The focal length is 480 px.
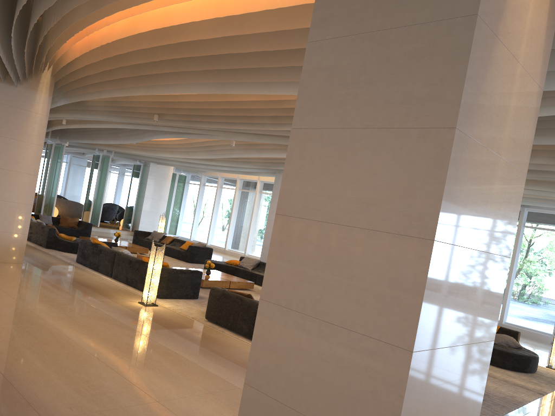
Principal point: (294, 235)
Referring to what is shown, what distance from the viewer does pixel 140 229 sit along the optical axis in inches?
884

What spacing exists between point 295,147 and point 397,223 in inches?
40.2

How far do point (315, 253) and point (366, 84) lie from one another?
113 centimetres

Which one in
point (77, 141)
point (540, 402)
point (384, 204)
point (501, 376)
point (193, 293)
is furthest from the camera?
point (77, 141)

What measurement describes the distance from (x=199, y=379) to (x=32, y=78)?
7770 mm

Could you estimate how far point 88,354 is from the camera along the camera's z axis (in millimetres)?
5318

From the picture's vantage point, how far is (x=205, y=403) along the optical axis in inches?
180

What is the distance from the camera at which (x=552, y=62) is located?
13.9ft

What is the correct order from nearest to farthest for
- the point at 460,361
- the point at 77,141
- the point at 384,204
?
the point at 384,204 < the point at 460,361 < the point at 77,141

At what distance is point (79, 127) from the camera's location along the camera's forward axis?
14060 mm

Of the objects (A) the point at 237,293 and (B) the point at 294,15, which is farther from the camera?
(A) the point at 237,293

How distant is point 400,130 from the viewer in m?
2.85

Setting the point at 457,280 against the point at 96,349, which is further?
the point at 96,349

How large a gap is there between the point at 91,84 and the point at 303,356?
7.85 m

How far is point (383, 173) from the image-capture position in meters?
2.90

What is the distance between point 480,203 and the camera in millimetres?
3006

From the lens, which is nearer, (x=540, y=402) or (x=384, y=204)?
(x=384, y=204)

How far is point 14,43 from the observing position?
717cm

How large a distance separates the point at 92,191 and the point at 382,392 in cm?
2086

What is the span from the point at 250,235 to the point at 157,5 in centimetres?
1560

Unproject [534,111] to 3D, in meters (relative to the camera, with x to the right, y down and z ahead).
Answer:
(1.72, -0.89, 3.45)

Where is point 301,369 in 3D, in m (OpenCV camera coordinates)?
(0.05, 0.88, 3.15)

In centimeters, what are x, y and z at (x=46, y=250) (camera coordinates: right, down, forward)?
(-646, 39, 1252)
